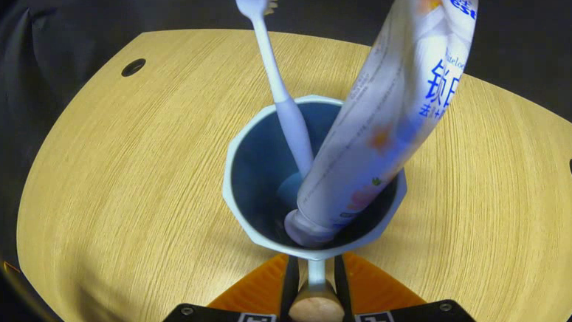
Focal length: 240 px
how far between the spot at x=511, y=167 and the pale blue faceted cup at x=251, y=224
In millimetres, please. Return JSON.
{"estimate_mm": 295}
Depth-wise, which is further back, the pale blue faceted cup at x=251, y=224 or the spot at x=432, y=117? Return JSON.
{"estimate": "pale blue faceted cup at x=251, y=224"}
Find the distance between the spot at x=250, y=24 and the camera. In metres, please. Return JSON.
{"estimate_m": 0.334}
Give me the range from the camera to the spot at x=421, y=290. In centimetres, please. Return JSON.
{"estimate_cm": 15.1}
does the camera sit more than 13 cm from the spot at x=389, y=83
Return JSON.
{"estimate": false}
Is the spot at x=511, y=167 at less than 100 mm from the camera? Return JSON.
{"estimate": false}
